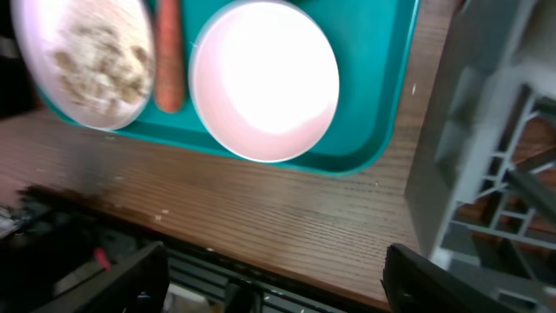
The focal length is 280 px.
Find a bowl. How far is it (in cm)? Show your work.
Pixel: (265, 81)
Endpoints: (188, 81), (338, 81)
Apparent size = 338 - 188 = 150 px
True size ≈ 12.0 cm
Distance from the camera = focal length × true size / apparent size = 280 × 12.0 / 150 = 22.4 cm
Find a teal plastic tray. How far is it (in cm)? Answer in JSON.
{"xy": [367, 26], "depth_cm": 21.8}
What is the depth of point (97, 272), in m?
0.41
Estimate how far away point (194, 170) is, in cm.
32.5
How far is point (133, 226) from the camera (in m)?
0.39
